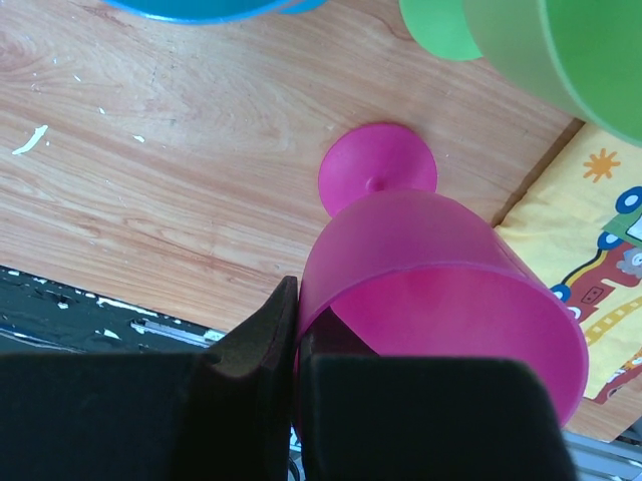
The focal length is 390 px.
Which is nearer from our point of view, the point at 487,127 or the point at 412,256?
the point at 412,256

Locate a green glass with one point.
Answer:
(542,40)

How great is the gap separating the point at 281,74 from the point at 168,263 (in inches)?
6.28

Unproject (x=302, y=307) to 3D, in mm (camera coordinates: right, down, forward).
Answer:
(-4, 19, 110)

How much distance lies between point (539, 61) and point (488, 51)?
3.7cm

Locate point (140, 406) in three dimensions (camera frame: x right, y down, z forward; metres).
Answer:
(-0.015, 0.014, 0.032)

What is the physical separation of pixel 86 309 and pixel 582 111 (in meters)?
0.349

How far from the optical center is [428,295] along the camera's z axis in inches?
6.64

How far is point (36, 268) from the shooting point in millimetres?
297

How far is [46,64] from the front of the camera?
22.7 centimetres

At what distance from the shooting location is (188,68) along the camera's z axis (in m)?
0.226

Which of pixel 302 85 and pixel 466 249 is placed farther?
pixel 302 85

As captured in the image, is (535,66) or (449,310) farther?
(449,310)

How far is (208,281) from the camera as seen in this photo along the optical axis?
0.299m

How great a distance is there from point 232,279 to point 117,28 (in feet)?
0.577

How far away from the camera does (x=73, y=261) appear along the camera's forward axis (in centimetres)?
29.3

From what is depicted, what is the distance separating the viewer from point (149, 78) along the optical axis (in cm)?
22.9

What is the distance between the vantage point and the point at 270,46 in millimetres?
220
